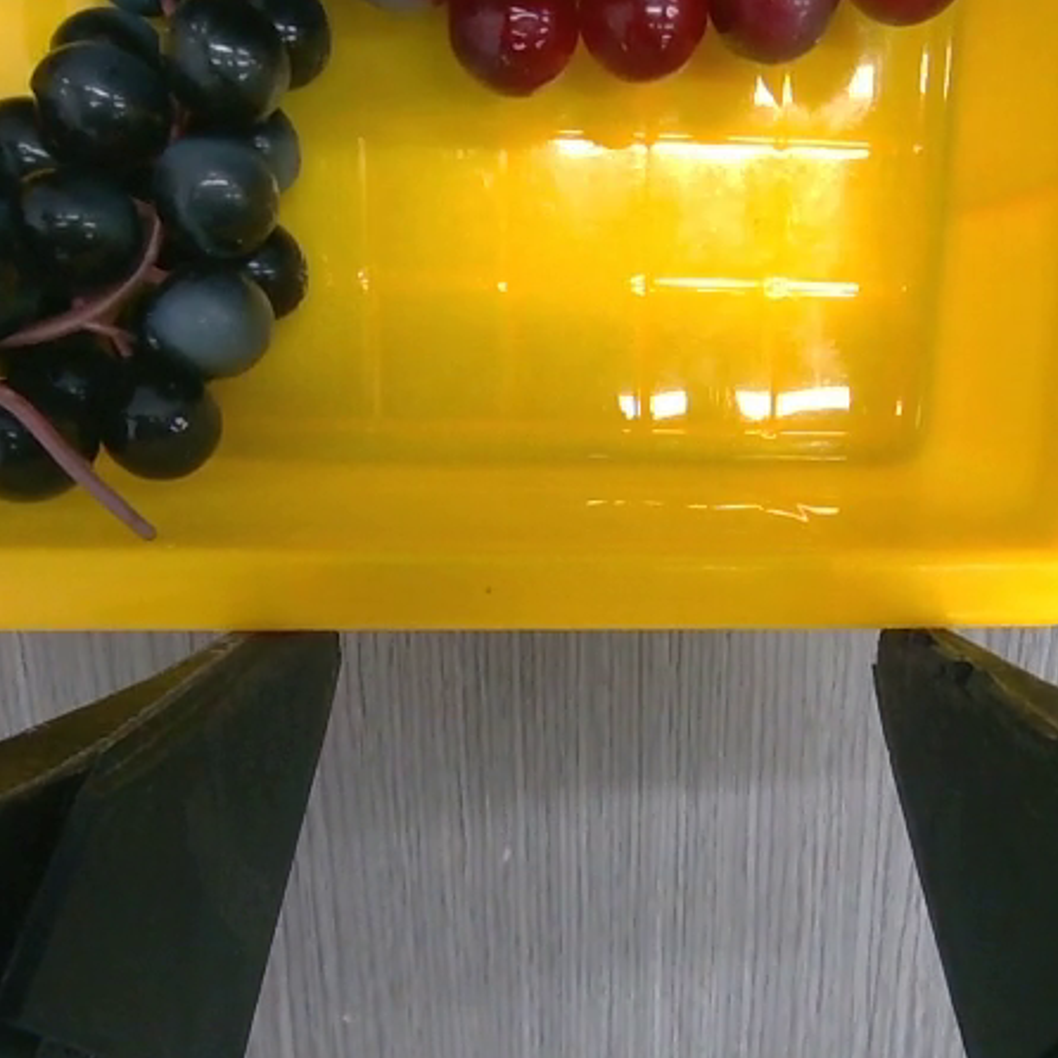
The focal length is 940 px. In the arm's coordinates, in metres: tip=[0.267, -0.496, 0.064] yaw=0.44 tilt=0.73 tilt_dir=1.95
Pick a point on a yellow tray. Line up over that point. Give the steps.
Yellow tray: at (577, 577)
Where the gripper would land: (594, 577)
Gap right in the picture ≈ -0.004 m
Gap up in the picture ≈ 0.013 m
Picture right, in the arm's axes = (cos(yaw), sin(yaw)) = (cos(0.44), sin(0.44)) = (0.905, 0.426)
Picture up, in the arm's axes = (-sin(yaw), cos(yaw)) = (-0.426, 0.905)
Move = gap right × picture right + gap up × picture up = -0.004 × (0.905, 0.426) + 0.013 × (-0.426, 0.905) = (-0.009, 0.010) m
Goal = tip + move = (0.267, -0.496) + (-0.009, 0.010) = (0.258, -0.486) m
Distance to move = √((-0.009)² + 0.010²) = 0.013 m
Lined up already (within 0.02 m)? 0.013 < 0.02, so yes
